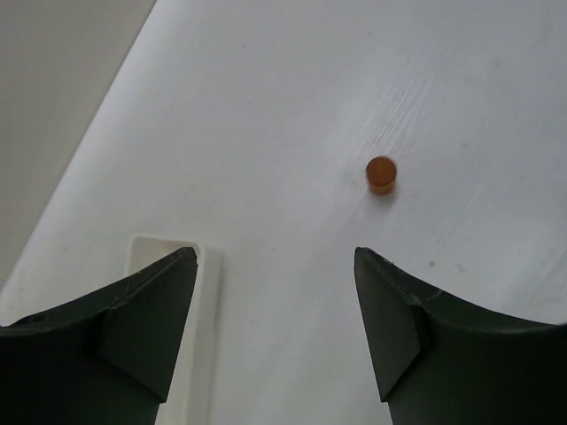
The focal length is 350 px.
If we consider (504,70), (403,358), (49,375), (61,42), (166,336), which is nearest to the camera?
(49,375)

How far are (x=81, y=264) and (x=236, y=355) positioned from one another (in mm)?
256

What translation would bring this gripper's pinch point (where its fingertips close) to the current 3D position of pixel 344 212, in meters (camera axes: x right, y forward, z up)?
(0.070, 0.237, 0.021)

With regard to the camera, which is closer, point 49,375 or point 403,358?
point 49,375

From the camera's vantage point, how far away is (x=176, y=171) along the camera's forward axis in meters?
0.448

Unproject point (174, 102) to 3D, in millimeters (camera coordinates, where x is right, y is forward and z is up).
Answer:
(-149, 458, 153)

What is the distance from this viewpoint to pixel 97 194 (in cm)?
47.9

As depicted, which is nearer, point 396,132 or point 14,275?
point 396,132

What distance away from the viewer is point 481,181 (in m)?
0.351

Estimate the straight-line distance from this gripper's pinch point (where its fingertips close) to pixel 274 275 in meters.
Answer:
0.258

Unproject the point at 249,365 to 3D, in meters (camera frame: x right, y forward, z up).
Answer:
(-0.043, 0.401, -0.172)

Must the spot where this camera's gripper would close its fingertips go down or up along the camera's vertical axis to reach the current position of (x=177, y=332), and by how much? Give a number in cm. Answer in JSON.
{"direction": "down", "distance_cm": 2.6}

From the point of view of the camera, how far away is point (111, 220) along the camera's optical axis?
0.470m

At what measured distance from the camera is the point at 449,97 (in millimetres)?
366

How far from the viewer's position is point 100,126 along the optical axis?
19.15 inches

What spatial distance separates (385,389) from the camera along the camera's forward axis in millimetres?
104

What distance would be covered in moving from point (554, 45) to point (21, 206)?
0.655 m

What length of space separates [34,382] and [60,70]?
0.470m

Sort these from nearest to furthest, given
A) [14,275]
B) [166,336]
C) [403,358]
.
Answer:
[403,358], [166,336], [14,275]

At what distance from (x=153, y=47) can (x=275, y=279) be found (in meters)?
0.356

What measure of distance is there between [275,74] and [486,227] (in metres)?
0.293

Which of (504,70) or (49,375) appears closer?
(49,375)

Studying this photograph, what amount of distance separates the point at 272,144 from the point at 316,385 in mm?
279

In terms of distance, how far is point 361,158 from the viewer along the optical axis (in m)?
0.386

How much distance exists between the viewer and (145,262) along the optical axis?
395 millimetres

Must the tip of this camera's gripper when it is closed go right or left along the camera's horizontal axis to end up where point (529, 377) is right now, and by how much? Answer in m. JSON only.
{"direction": "right", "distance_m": 0.039}

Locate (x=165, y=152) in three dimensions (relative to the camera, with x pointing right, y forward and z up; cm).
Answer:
(-15.9, 45.5, 8.5)
